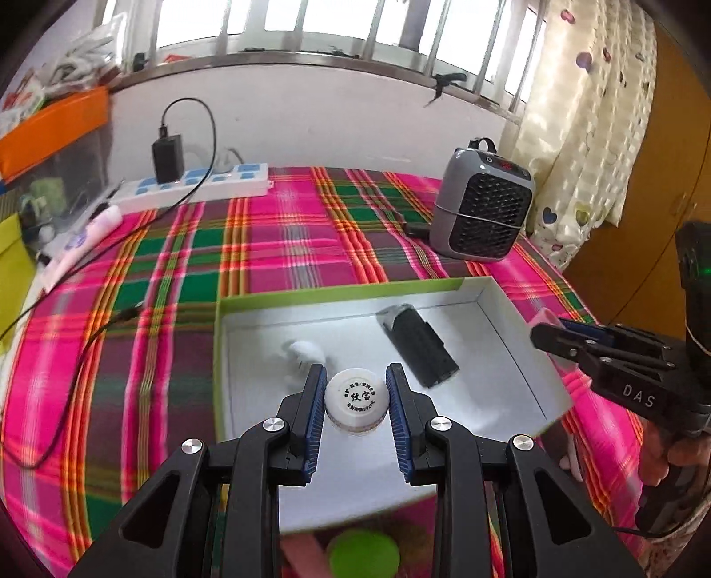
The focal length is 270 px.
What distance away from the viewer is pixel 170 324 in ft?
0.600

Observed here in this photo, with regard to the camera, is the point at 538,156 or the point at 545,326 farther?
the point at 538,156

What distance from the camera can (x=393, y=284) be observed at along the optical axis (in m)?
0.211

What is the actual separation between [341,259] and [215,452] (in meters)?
0.226

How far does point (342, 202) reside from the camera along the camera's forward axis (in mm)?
364

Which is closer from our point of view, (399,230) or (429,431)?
(429,431)

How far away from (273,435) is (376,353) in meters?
0.135

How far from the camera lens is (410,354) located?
0.632 ft

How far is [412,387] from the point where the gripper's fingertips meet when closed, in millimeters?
74

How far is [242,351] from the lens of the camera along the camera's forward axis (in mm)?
180

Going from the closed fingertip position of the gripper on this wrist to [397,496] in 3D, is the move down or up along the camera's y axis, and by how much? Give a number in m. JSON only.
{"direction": "down", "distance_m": 0.081}

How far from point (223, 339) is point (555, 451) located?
0.277 meters

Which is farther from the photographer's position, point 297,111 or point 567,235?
point 567,235

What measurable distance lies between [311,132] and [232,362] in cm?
46.3

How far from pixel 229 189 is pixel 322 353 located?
0.909ft

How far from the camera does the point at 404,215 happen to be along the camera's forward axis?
0.370m

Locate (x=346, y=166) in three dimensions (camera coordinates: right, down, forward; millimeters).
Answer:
(-18, -285, 523)

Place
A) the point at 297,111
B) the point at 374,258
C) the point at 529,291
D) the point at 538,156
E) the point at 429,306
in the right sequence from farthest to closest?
the point at 538,156 → the point at 297,111 → the point at 529,291 → the point at 374,258 → the point at 429,306

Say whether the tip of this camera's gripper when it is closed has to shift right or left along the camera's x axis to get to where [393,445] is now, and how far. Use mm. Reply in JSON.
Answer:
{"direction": "right", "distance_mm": 25}

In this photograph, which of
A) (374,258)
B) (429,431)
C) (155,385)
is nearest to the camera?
(429,431)

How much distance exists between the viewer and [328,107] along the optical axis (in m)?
0.423

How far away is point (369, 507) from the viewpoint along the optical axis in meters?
0.126

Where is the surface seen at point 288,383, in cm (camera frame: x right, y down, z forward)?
(-4.5, 5.4, 17.3)

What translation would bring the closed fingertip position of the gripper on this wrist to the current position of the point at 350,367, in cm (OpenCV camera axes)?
(-0.3, 1.1, 5.9)

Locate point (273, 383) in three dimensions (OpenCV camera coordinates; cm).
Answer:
(-5.4, 5.4, 17.0)

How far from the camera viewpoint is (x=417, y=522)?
12.2 cm

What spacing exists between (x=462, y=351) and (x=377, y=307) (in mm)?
82
